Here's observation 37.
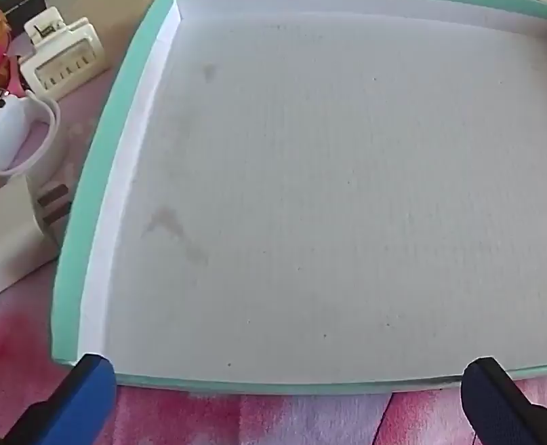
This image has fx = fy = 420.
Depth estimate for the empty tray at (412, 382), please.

12.2 centimeters

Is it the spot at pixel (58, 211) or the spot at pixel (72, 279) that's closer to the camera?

The spot at pixel (72, 279)

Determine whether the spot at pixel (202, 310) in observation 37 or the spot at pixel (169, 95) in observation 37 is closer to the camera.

The spot at pixel (202, 310) in observation 37

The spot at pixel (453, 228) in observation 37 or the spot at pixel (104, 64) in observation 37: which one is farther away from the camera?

The spot at pixel (104, 64) in observation 37

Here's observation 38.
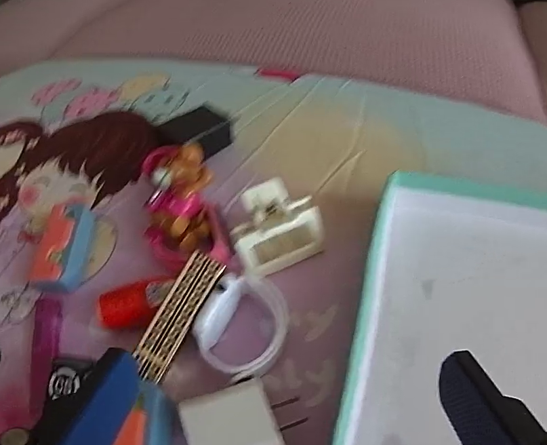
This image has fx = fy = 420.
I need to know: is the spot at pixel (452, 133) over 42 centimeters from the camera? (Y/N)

N

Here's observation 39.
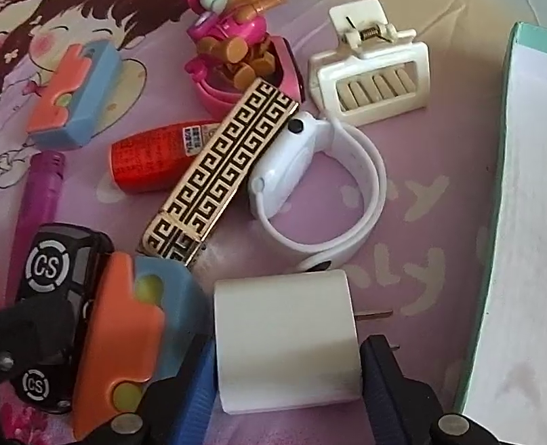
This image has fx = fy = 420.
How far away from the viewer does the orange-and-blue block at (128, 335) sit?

12.7 centimeters

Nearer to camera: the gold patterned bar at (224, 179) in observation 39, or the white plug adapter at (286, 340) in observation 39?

The white plug adapter

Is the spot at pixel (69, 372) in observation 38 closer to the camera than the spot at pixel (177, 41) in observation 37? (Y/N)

Y

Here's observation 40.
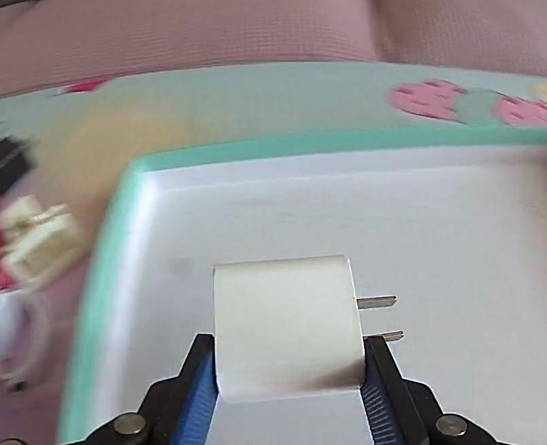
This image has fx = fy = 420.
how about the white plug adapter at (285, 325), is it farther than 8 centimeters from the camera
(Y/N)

Y

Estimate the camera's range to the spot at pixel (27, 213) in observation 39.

17.1 centimeters

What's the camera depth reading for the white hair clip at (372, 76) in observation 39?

16.6 centimeters

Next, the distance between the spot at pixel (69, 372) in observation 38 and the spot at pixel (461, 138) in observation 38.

33.1 centimeters

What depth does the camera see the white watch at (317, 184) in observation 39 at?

16.9 centimeters

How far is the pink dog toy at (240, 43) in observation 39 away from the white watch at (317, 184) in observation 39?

7.0 centimeters

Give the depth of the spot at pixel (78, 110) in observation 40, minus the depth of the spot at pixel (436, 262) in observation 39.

21.0 centimeters

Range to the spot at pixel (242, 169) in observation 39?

15.2 centimeters

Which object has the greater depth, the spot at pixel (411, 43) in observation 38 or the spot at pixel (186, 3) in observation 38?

The spot at pixel (186, 3) in observation 38

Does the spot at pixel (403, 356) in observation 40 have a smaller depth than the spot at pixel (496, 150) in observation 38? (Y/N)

Y

